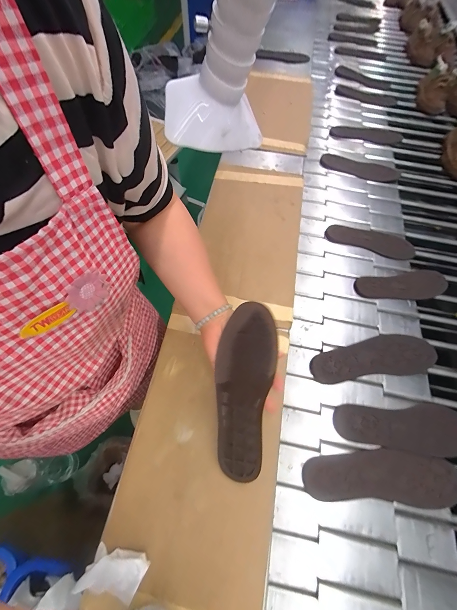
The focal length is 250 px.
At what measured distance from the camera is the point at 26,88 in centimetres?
14.8

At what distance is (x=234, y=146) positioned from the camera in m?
0.46

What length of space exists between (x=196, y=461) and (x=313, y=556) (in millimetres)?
235

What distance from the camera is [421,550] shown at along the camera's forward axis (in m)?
0.40

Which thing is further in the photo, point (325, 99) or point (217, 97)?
point (325, 99)

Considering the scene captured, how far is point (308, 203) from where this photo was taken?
2.433 ft

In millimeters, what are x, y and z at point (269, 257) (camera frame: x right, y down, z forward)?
(100, -117, 617)

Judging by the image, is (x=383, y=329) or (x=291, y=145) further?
(x=291, y=145)

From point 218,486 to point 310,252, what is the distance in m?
0.55

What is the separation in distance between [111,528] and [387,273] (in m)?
0.75

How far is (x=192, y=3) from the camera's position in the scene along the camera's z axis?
1.81 m

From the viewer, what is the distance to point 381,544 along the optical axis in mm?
405

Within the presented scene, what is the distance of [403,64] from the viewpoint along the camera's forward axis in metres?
1.18

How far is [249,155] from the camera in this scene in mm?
762

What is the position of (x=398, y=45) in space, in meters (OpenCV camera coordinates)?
(0.845, -1.286, 1.247)

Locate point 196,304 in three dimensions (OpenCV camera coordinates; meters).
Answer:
(-0.048, -0.001, 0.382)

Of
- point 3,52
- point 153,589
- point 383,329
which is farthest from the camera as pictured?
point 383,329

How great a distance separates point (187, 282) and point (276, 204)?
16.56 inches

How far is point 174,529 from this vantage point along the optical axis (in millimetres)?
365

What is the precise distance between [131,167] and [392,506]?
0.62 meters

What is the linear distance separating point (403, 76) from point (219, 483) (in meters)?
1.70

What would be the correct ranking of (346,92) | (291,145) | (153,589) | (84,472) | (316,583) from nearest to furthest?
(153,589)
(316,583)
(291,145)
(84,472)
(346,92)

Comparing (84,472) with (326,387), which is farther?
(84,472)
